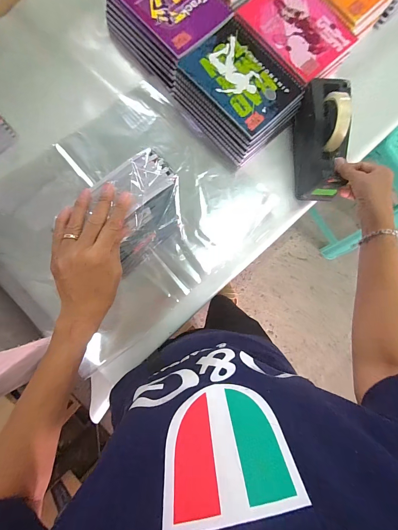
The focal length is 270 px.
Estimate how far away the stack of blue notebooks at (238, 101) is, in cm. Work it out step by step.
Endpoints: (193, 49), (278, 134)
Real size ≈ 23.2 cm
Apparent size = √((278 - 193)² + (134 - 49)²) = 120 px
Distance = focal length · real size / apparent size = 270 · 23.2 / 120 = 52.2 cm
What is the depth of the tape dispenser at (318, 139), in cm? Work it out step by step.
Endpoints: (322, 78), (322, 200)
Real size ≈ 21.7 cm
Apparent size = 200 - 78 = 122 px
Distance = focal length · real size / apparent size = 270 · 21.7 / 122 = 48.0 cm
